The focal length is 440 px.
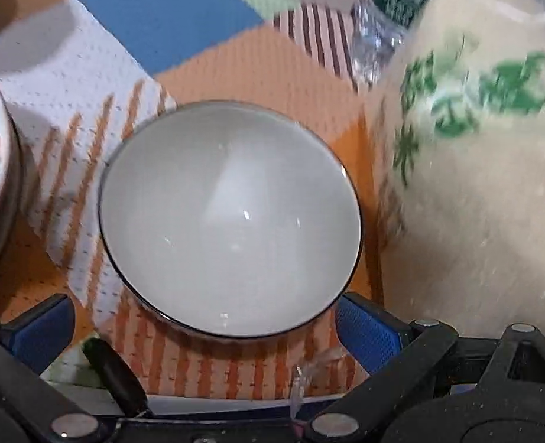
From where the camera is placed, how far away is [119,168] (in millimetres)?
191

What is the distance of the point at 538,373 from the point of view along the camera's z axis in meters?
0.08

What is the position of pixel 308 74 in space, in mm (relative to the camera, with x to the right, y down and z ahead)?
(30, -112, 325)

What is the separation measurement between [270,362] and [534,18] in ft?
0.68

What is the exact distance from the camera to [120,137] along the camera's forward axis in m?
0.26

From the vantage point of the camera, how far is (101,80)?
0.910 feet

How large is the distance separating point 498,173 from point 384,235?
3.22 inches

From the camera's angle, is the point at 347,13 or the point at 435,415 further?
the point at 347,13

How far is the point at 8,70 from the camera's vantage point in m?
0.26

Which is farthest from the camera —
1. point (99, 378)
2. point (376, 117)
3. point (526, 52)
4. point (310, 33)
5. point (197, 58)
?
point (310, 33)

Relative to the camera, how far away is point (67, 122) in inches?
10.03

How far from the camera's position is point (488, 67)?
16.2 centimetres

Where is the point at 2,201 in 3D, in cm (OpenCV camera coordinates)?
(-12.7, -0.9, 18.0)

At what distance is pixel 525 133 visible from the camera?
14.6 cm

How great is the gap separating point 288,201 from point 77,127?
14.4 cm

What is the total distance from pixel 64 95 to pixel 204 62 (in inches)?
4.15

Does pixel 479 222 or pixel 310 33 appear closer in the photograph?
pixel 479 222

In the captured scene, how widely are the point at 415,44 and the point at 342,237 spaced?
0.323 ft

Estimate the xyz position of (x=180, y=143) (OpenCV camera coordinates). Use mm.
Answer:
(-46, -39, 214)

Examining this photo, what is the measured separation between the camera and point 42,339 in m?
0.10

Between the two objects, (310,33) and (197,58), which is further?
(310,33)

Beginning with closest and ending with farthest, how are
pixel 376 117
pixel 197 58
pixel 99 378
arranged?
pixel 99 378 → pixel 376 117 → pixel 197 58

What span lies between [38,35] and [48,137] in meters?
0.11
